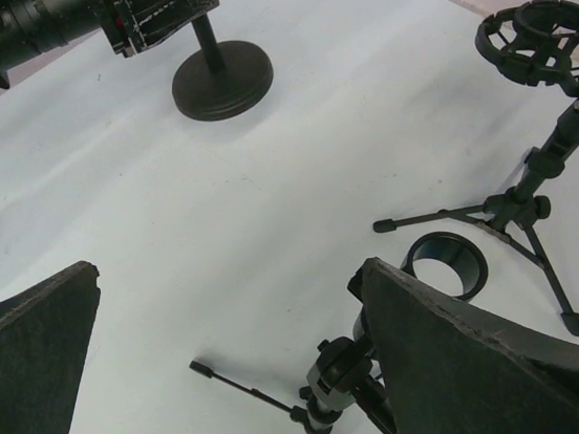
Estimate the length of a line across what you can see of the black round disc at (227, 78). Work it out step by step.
Real span ≈ 11.1 cm
Edges: (174, 100), (270, 62)
Span in the image = √((270 − 174)² + (100 − 62)²) = 103 px
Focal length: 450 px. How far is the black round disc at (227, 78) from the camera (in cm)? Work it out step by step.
Depth = focal length × real span ÷ span in the image = 450 × 11.1 ÷ 103 = 48.5 cm
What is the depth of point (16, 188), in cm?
56.7
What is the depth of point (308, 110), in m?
0.560
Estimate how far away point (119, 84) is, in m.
0.630
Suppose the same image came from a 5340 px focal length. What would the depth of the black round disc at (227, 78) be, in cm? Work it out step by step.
Depth = focal length × real span ÷ span in the image = 5340 × 11.1 ÷ 103 = 575.5 cm
